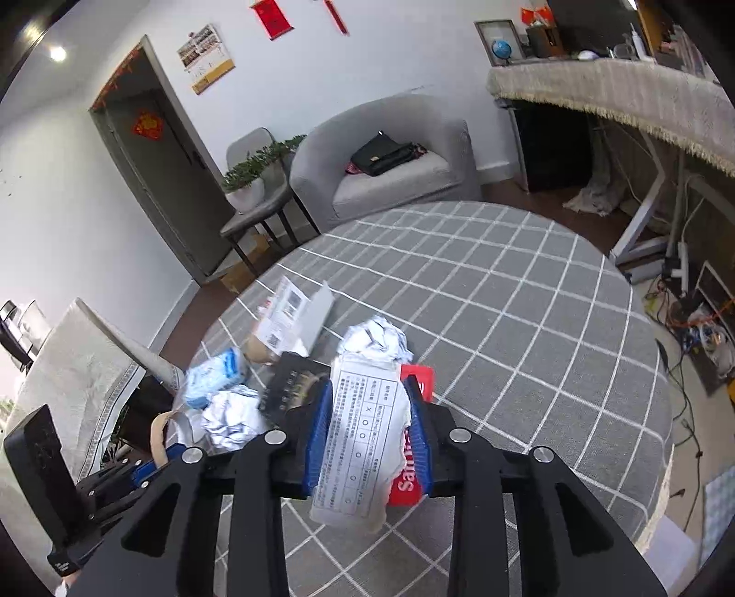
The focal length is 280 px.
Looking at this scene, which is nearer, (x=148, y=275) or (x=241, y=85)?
(x=241, y=85)

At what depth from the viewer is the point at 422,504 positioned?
126mm

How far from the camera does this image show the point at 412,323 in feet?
0.745

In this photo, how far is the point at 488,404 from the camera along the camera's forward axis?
15.4cm

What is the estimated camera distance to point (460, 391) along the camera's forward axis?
16.8cm

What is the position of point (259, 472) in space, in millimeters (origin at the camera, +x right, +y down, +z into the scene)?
(-28, 42, 61)

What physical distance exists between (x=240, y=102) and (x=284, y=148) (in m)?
0.503

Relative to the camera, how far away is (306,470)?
6.8cm

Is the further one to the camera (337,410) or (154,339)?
(154,339)

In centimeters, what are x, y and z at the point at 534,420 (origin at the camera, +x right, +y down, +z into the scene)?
(9.7, 6.4, 13.3)

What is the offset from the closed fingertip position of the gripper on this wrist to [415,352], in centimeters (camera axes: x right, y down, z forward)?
(3.5, -0.4, 7.7)

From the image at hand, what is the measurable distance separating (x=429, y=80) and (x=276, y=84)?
0.848m

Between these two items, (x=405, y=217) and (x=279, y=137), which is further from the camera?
(x=279, y=137)

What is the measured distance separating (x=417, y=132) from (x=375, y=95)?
1.365 feet

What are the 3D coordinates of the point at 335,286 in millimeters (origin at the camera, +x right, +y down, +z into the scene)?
(-35, -25, 311)

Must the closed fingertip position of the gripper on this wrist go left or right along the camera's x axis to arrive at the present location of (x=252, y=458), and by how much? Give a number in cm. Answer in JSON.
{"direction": "left", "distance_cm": 3.3}

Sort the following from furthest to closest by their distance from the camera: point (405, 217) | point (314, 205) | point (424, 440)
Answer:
point (314, 205)
point (405, 217)
point (424, 440)

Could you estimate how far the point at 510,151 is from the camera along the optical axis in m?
1.224

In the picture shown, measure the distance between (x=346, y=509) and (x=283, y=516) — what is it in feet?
0.299

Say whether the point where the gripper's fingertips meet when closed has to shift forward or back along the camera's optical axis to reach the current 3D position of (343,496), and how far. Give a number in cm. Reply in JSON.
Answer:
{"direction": "back", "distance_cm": 3.5}

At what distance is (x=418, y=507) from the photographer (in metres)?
0.125

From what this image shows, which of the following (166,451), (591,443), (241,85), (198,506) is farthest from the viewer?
(241,85)

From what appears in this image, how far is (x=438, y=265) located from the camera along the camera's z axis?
267mm

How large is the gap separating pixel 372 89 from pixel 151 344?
7.345 feet

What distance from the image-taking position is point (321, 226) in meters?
1.110

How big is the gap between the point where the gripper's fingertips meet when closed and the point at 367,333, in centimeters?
5.4

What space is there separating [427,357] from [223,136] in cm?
186.7
